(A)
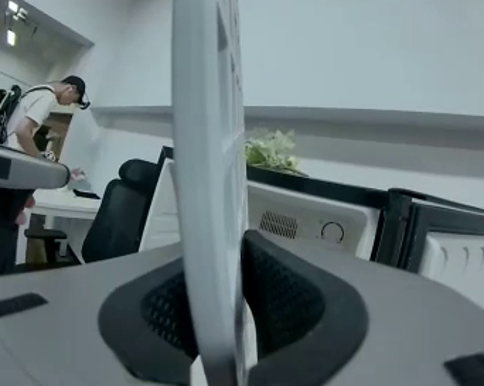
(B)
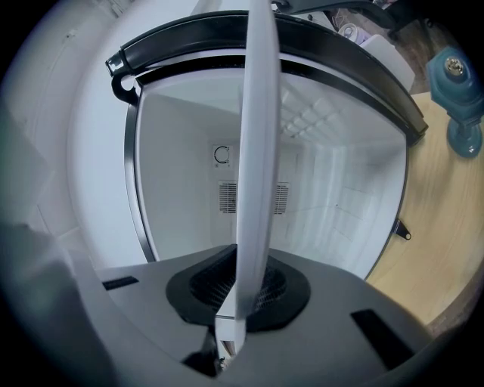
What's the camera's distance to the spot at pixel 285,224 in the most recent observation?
approx. 32.5 cm
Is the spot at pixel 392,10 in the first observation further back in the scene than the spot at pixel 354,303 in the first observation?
yep
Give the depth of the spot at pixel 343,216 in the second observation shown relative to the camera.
approx. 25.6 cm
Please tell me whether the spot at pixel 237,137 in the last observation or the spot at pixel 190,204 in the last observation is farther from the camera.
the spot at pixel 237,137 in the last observation
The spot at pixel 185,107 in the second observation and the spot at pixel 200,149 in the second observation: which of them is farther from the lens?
the spot at pixel 200,149 in the second observation
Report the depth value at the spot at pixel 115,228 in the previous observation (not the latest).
approx. 113.8 cm
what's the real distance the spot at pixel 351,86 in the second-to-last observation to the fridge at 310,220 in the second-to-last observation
approx. 45.2 cm
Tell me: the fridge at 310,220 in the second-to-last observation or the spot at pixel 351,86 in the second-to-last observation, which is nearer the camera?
the fridge at 310,220 in the second-to-last observation
